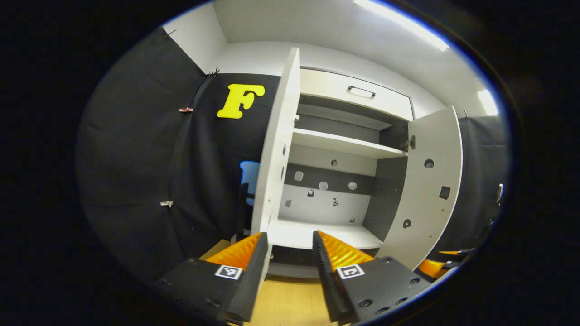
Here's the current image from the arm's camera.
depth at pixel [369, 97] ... 23.0 centimeters
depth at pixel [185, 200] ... 54.6 centimeters
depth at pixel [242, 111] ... 56.3 centimeters
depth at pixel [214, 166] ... 55.4 centimeters
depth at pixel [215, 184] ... 55.3 centimeters
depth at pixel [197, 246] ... 53.7 centimeters
